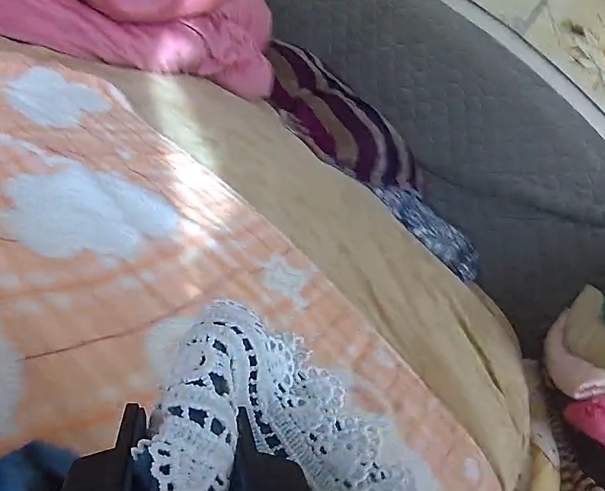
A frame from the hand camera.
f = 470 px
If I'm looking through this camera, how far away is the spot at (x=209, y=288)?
12.7 inches.

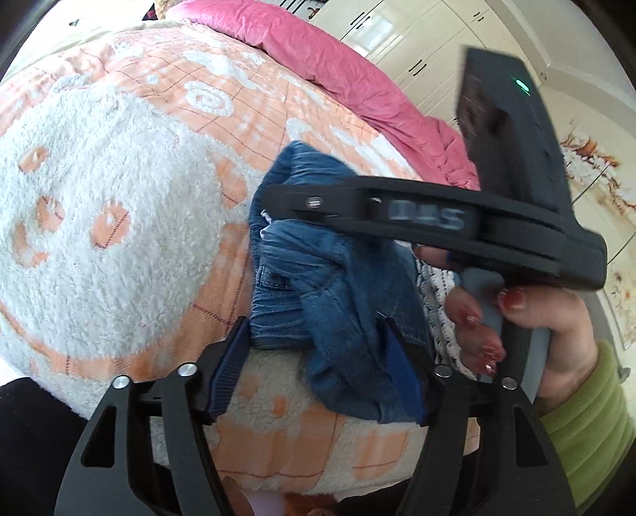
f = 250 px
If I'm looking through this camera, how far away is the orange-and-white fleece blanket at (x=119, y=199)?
3.7 inches.

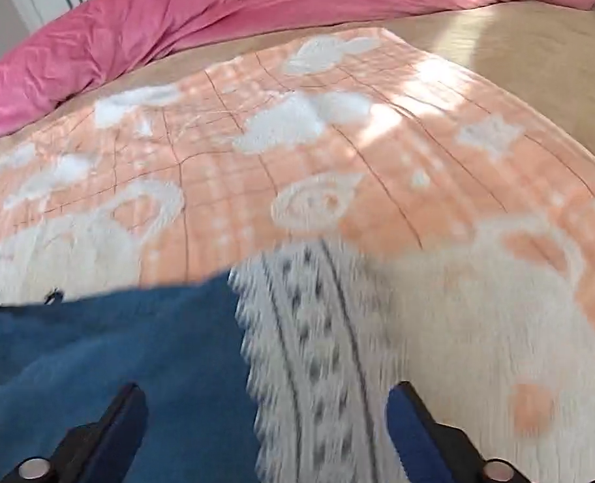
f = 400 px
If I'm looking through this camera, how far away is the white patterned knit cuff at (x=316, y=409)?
6.5 inches.

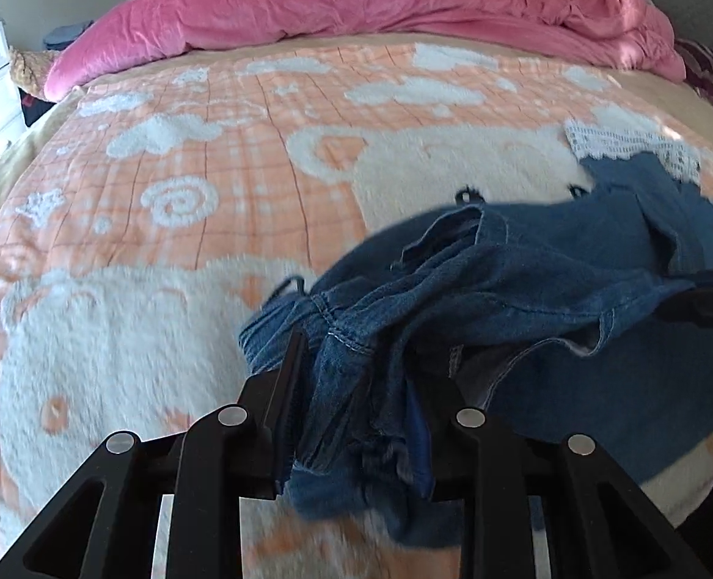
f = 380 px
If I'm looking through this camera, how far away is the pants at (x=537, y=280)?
4.9 inches.

